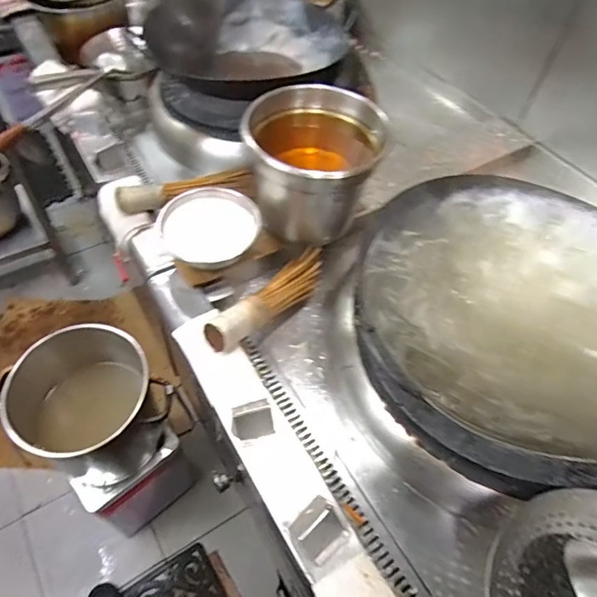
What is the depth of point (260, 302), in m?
0.718
